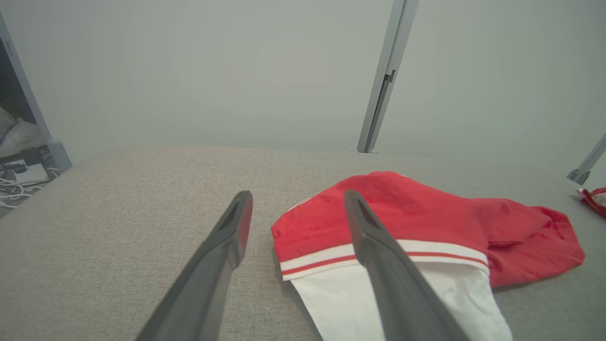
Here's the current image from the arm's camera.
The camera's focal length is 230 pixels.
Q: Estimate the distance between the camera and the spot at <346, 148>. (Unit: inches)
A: 32.0 inches.
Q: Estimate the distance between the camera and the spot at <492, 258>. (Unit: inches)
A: 8.5 inches.
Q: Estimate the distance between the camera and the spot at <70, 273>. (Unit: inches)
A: 8.0 inches.
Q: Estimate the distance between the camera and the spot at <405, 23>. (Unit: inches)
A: 24.7 inches.
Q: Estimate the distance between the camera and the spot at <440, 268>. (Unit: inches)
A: 6.7 inches.
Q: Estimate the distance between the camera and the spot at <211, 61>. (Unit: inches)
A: 24.5 inches.
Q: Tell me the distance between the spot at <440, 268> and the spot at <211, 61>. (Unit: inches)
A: 27.2 inches.
